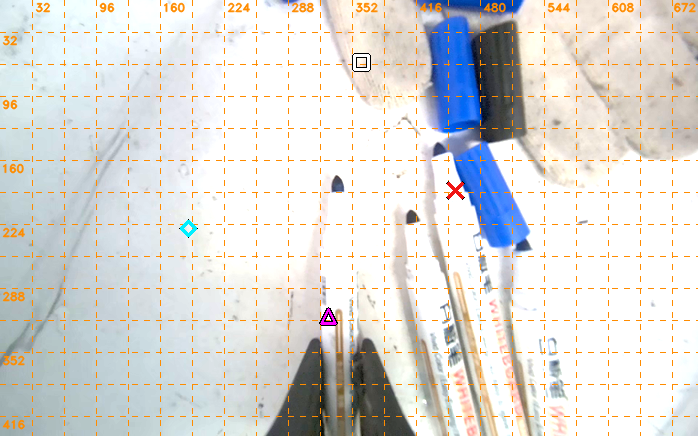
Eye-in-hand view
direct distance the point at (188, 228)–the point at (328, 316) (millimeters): 65
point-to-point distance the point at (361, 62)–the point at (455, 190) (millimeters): 55
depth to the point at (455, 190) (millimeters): 85
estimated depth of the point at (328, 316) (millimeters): 83
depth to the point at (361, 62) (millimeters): 91
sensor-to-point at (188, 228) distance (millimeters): 98
